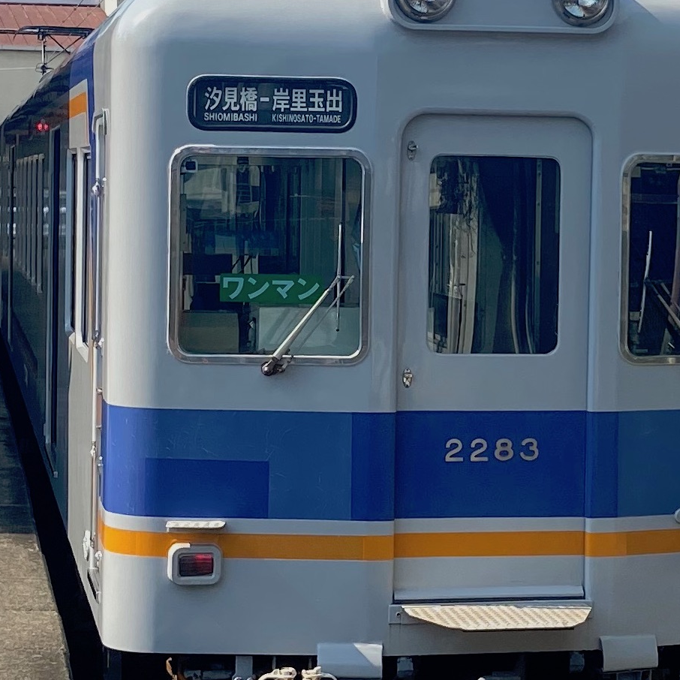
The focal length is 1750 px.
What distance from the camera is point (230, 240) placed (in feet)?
17.8

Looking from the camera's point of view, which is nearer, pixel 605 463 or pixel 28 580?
pixel 605 463

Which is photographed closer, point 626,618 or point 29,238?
point 626,618

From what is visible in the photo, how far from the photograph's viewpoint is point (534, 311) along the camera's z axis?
5522 mm

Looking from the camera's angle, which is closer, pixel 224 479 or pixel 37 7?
pixel 224 479

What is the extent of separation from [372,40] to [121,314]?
3.76 feet

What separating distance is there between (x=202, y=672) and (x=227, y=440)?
774mm

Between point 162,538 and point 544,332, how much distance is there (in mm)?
1357

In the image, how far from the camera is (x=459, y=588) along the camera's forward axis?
548 cm

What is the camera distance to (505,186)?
5.50 metres

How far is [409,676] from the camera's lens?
5.54m

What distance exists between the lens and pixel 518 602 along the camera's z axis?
548 centimetres

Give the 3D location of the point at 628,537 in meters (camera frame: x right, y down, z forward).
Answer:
(0.91, 0.62, 5.51)

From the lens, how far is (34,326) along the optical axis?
10867 mm

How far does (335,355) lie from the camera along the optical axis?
5.42m

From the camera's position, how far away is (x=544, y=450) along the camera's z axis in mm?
5498

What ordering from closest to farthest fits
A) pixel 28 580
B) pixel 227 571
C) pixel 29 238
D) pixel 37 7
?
pixel 227 571, pixel 28 580, pixel 29 238, pixel 37 7

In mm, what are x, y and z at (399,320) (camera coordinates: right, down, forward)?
(185, -62, 5431)

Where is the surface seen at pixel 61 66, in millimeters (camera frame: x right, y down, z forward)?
(-1374, -1347, 8688)

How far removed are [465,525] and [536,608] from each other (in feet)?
1.12

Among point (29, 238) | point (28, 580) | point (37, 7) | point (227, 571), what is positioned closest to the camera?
point (227, 571)

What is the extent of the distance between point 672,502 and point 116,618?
1798 millimetres

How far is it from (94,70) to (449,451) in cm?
191
